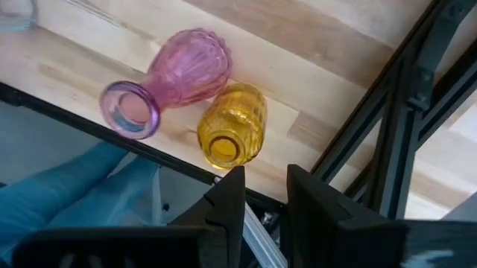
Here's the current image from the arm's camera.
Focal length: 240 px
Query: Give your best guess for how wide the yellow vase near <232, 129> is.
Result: Roughly 6.0 cm
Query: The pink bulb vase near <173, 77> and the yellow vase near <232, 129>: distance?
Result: Roughly 6.0 cm
